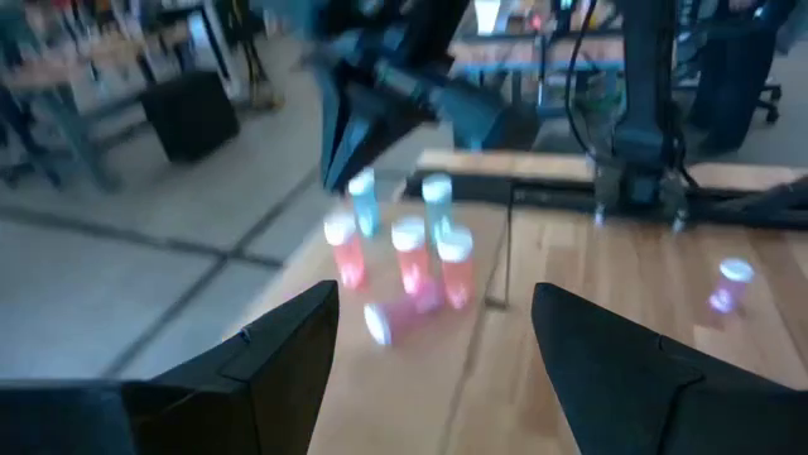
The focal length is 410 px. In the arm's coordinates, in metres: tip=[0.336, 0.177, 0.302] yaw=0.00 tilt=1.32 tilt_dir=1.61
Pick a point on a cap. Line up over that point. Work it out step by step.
Cap: pixel (456, 242)
Spot straight below the gripper: below the image
Gap right in the image ≈ 0.012 m
Gap up in the image ≈ 0.167 m
Image right, in the arm's axes = (cos(yaw), sin(yaw)) = (cos(0.00), sin(0.00)) = (1.000, 0.000)
Image up, in the arm's axes = (-sin(yaw), cos(yaw)) = (0.000, 1.000)
Move = gap right × image right + gap up × image up = 0.012 × (1.000, 0.000) + 0.167 × (0.000, 1.000) = (0.012, 0.167) m
Goal = tip + move = (0.336, 0.177) + (0.012, 0.167) = (0.348, 0.344) m
Distance to move = √(0.012² + 0.167²) = 0.167 m
Lined up before the move (within 0.02 m)? 0.167 ≥ 0.02, so no
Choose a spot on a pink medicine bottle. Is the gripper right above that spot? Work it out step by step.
Pink medicine bottle: pixel (408, 233)
Spot straight below the gripper: below the image
Gap right in the image ≈ -0.024 m
Gap up in the image ≈ 0.185 m
Image right, in the arm's axes = (cos(yaw), sin(yaw)) = (cos(0.00), sin(0.00)) = (1.000, 0.000)
Image up, in the arm's axes = (-sin(yaw), cos(yaw)) = (0.000, 1.000)
Move = gap right × image right + gap up × image up = -0.024 × (1.000, 0.000) + 0.185 × (0.000, 1.000) = (-0.024, 0.185) m
Goal = tip + move = (0.336, 0.177) + (-0.024, 0.185) = (0.312, 0.362) m
Distance to move = √((-0.024)² + 0.185²) = 0.187 m
Lined up (within 0.02 m)? 0.187 ≥ 0.02, so no
